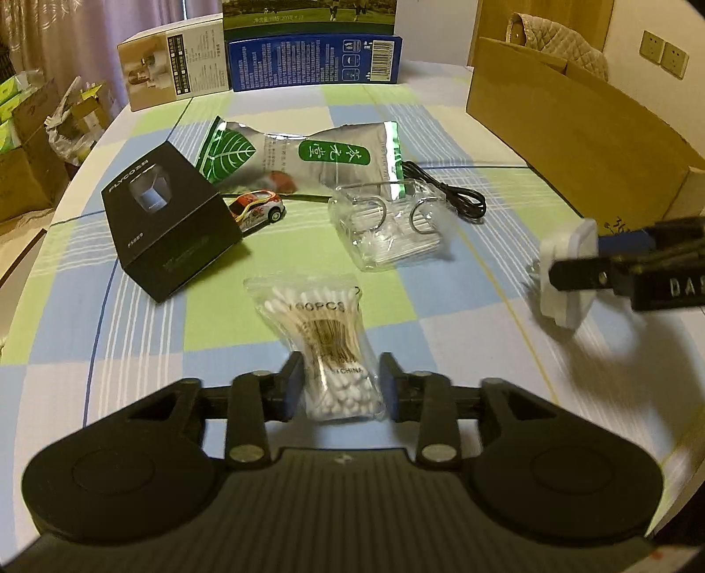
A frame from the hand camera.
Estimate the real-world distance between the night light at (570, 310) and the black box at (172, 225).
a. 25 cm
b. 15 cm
a
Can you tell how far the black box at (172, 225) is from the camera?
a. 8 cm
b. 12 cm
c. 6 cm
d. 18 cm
d
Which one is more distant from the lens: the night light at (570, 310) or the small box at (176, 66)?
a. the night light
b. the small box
b
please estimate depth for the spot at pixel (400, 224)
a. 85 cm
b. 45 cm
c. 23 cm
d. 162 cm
c
